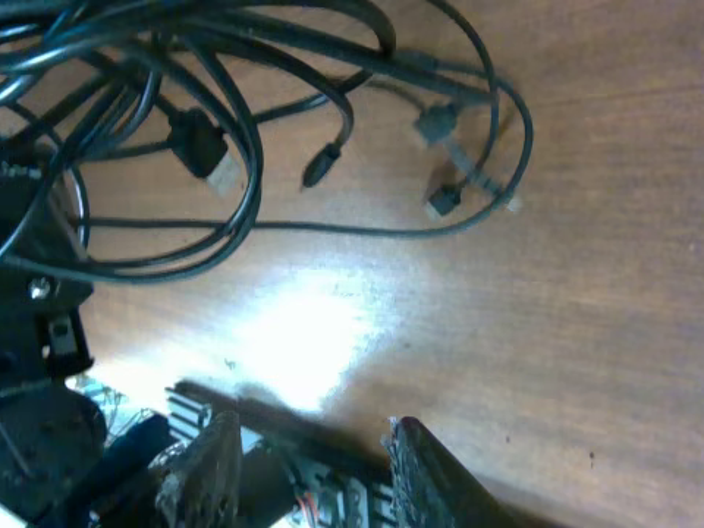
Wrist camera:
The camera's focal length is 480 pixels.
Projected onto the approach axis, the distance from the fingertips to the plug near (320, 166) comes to 28 cm.
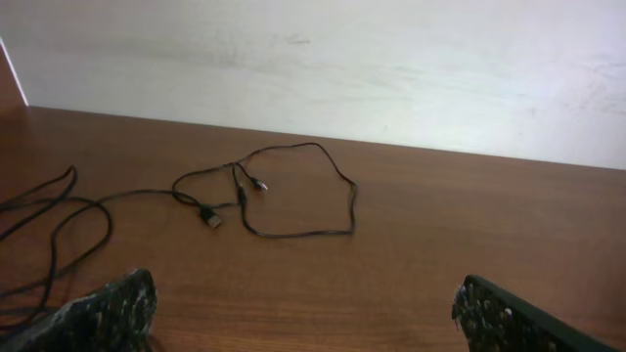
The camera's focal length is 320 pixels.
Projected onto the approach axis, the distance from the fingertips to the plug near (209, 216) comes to 25 cm.
